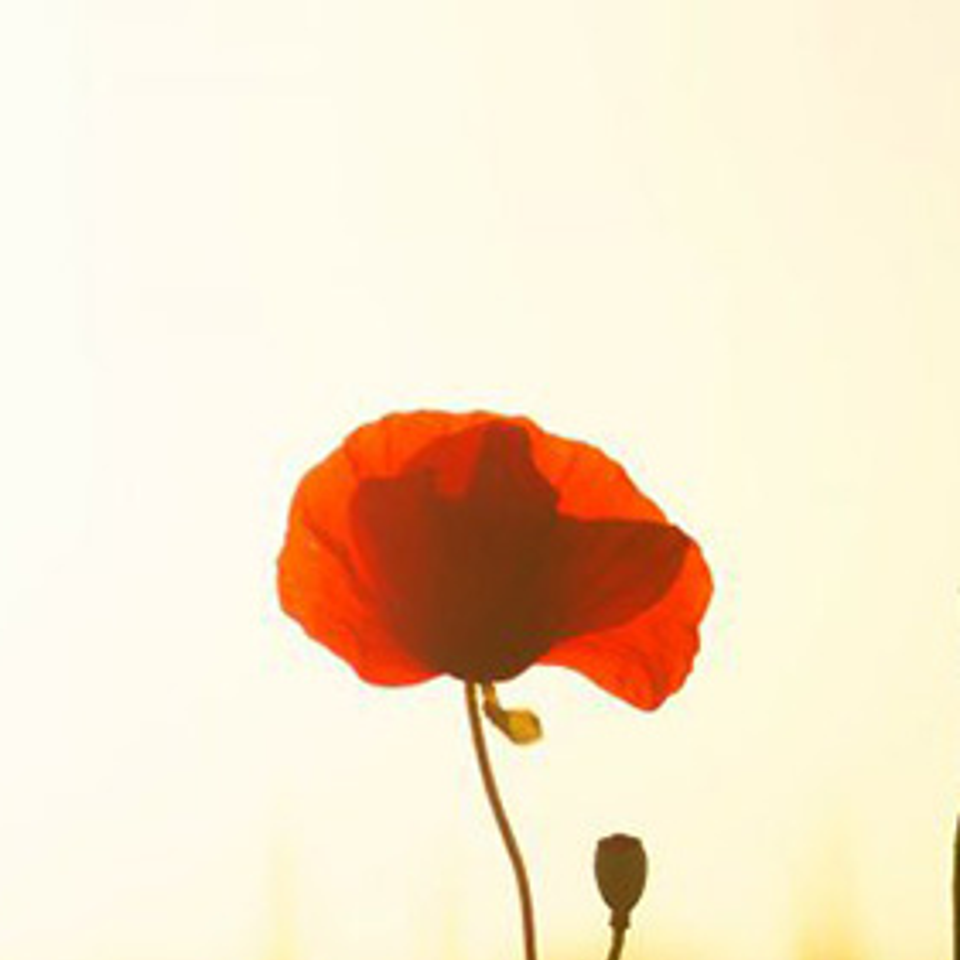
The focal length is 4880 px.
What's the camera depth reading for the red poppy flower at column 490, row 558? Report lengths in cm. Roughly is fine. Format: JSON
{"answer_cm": 79}

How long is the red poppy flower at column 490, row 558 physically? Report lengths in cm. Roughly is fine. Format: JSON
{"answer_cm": 7}

